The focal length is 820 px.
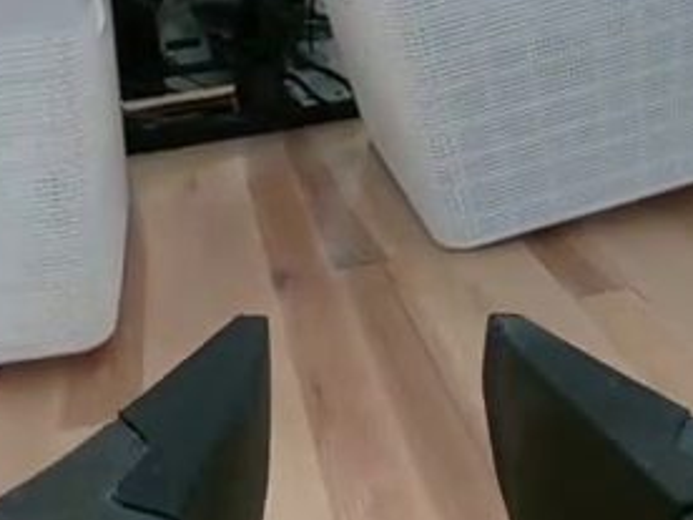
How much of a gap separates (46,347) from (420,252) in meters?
0.258

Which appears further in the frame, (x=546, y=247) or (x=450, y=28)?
(x=546, y=247)

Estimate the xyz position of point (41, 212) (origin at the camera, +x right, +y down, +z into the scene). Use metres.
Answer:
(-0.164, -0.026, 0.425)

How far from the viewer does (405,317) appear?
0.511m

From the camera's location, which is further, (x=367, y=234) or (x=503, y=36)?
(x=367, y=234)

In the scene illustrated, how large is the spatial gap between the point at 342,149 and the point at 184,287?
0.258m

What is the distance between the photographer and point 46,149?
40.8cm

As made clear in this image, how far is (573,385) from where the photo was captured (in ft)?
0.277

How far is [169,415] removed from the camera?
2.96 inches

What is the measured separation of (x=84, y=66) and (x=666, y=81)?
361 millimetres

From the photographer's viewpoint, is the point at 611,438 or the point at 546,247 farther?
the point at 546,247

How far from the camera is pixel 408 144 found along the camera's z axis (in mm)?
542

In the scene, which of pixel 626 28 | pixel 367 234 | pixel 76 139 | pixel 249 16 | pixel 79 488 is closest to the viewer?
pixel 79 488

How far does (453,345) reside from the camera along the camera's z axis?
481 millimetres

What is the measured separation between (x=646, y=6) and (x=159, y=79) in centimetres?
62.4

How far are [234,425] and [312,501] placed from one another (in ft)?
1.054

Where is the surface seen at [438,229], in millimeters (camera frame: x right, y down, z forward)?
(62, -21, 567)

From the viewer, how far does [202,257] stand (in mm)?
598

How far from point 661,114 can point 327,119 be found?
36.9 centimetres

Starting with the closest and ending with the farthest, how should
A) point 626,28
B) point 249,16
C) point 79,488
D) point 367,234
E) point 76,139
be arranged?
point 79,488 → point 76,139 → point 626,28 → point 367,234 → point 249,16

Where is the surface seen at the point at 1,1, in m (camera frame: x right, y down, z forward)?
(-0.163, -0.122, 0.368)

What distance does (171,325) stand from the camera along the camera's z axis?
523 millimetres

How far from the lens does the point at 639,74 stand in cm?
51.8
